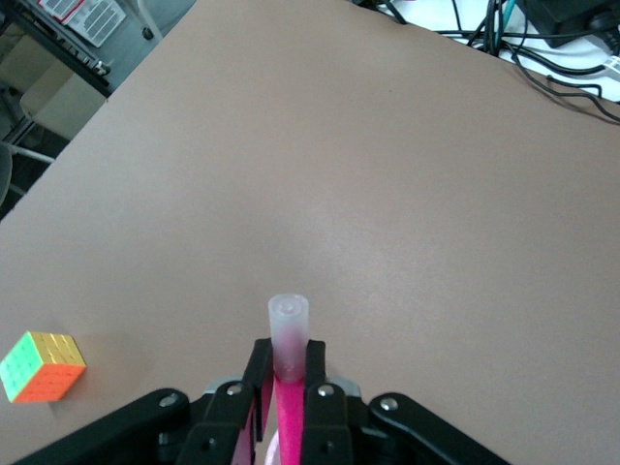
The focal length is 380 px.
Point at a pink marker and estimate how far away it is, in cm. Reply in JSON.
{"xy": [289, 373], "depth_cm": 15.4}
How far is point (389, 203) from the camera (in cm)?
40.3
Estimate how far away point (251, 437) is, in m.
0.114
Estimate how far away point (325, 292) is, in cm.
39.8
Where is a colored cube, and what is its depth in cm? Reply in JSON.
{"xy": [41, 366], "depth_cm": 44.1}
